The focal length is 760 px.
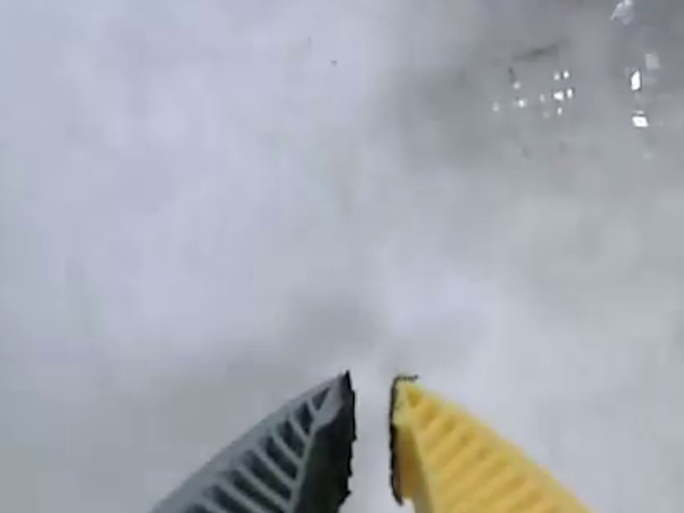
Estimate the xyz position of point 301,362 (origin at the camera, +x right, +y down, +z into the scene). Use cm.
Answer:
(-0.8, 2.1, 14.9)

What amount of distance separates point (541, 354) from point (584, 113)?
50 millimetres

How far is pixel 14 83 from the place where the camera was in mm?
174

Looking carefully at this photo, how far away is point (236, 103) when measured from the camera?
0.165 metres

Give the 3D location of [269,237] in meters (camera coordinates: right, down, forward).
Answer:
(-0.015, -0.004, 0.156)

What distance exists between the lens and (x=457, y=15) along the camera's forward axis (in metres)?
0.161

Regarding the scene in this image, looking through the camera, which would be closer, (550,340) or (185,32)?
(550,340)

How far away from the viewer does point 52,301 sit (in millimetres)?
161

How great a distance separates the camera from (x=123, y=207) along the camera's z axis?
163mm

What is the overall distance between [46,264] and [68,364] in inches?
0.84

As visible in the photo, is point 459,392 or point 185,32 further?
point 185,32

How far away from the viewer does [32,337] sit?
0.524ft

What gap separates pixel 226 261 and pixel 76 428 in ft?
0.142

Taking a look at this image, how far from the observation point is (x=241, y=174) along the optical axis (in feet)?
0.527

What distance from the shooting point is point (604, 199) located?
0.483 ft

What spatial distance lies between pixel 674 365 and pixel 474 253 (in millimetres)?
44

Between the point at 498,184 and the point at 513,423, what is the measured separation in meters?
0.047

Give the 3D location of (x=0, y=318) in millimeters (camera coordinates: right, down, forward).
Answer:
(-69, 13, 162)

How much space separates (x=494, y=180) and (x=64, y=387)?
9.5 centimetres

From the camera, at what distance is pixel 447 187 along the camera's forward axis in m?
0.153
